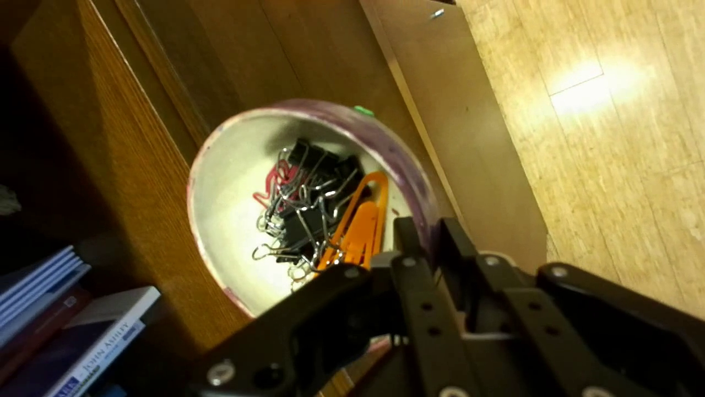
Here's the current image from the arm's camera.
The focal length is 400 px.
camera proximity the spot at pixel (450, 69) vs the spot at pixel (657, 197): the spot at pixel (450, 69)
depth of the spot at pixel (58, 282): 0.315 m
depth reading for the spot at pixel (480, 327): 0.120 m
